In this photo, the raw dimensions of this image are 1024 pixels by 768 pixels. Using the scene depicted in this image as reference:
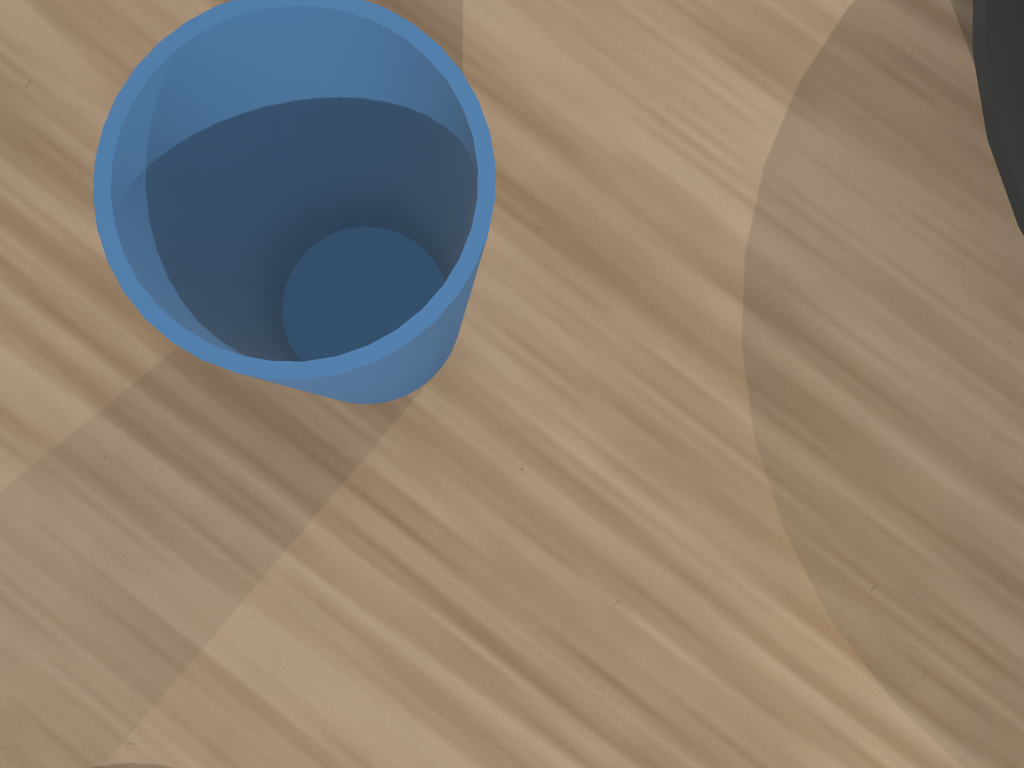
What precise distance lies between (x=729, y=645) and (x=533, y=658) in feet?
0.16

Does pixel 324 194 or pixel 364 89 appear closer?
pixel 364 89

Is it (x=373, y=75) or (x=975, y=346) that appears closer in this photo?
(x=373, y=75)

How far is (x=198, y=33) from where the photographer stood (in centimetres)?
23.3

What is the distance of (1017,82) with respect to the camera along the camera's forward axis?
0.34 meters

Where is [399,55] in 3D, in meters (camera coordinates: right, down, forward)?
(-0.020, -0.058, 0.241)

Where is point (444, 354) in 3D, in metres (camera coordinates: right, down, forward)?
(-0.016, -0.007, 0.313)

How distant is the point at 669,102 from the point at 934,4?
0.07 meters

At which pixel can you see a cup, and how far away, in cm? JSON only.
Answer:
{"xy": [299, 195], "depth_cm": 31.2}

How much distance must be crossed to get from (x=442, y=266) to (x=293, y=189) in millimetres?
44

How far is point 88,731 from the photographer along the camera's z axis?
0.33 meters

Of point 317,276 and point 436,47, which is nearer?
point 436,47

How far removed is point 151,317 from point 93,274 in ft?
0.42

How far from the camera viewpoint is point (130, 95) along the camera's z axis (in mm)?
232

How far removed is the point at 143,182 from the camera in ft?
0.80

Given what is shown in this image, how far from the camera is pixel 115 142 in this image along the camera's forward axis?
230 mm

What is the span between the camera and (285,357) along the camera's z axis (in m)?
0.32

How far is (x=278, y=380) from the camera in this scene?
0.754ft
